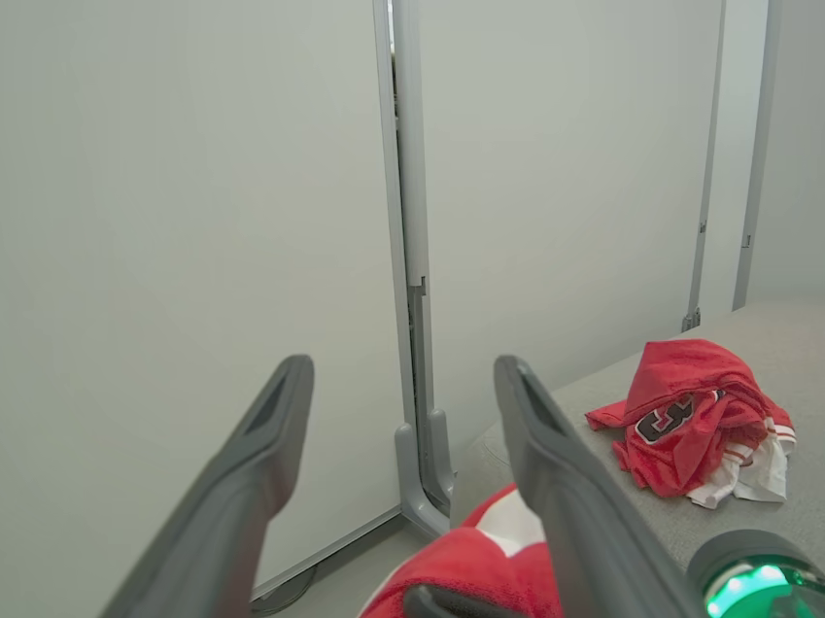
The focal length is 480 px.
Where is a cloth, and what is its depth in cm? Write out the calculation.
Pixel: (705, 445)
Edges: (655, 491), (753, 378)
Size in the image = √((753 - 655)² + (491 - 378)²) = 150 px
Real size ≈ 13.6 cm
Distance from the camera = focal length · real size / size in the image = 480 · 13.6 / 150 = 43.5 cm
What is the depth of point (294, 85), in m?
0.621
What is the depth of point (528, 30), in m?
0.838
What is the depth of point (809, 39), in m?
1.031
